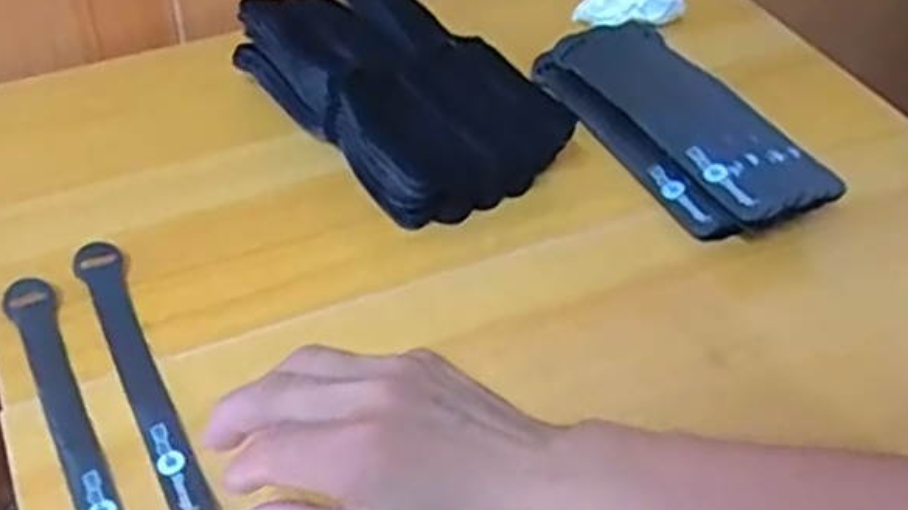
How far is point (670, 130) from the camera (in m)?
0.598
